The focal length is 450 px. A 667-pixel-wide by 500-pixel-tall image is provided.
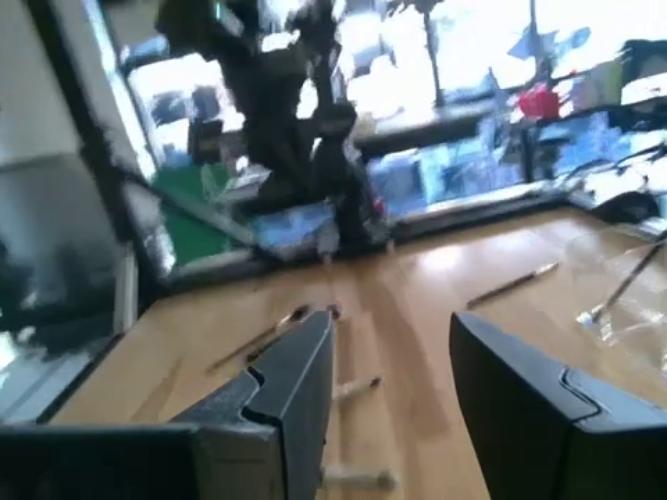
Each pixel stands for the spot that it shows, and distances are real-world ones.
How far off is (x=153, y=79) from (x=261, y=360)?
3.85m

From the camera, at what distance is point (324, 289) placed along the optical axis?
2.147 feet

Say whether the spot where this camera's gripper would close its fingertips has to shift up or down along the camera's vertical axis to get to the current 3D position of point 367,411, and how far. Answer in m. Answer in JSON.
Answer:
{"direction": "down", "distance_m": 0.117}

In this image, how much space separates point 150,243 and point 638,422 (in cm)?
81.3

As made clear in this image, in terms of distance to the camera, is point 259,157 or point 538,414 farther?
point 259,157

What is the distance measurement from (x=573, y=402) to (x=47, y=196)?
64.15 inches

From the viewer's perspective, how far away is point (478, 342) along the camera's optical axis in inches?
3.40

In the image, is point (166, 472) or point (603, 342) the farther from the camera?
point (603, 342)

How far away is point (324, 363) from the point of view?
3.48 inches

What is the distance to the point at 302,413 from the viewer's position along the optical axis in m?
0.07

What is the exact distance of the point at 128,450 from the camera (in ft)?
0.12

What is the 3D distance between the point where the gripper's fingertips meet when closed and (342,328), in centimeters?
43.0

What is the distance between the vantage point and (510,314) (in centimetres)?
47.0

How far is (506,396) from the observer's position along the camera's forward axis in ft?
0.25

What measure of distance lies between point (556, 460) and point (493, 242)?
647 millimetres

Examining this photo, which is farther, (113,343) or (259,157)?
(113,343)

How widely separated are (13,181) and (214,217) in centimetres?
101.0

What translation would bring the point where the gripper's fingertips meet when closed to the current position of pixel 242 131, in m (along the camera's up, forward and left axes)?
(0.137, 0.349, 0.106)

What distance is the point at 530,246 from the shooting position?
0.62 metres

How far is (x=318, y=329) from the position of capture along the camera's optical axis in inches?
3.68

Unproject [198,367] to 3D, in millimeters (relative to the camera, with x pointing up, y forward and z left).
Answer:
(-135, 528, 154)

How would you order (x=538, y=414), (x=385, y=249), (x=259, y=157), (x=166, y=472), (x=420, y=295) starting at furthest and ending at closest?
(x=385, y=249) → (x=420, y=295) → (x=259, y=157) → (x=538, y=414) → (x=166, y=472)

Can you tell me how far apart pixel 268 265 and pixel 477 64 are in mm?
3168

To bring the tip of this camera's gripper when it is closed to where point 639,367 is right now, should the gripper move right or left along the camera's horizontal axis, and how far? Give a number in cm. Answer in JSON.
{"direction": "right", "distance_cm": 22.8}

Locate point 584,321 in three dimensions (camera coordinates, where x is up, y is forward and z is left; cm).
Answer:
(-6.9, 42.5, -24.3)

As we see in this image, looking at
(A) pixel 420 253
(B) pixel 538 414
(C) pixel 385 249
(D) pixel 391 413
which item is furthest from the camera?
(C) pixel 385 249

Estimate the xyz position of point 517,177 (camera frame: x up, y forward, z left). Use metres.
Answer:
(0.459, 2.807, -1.163)
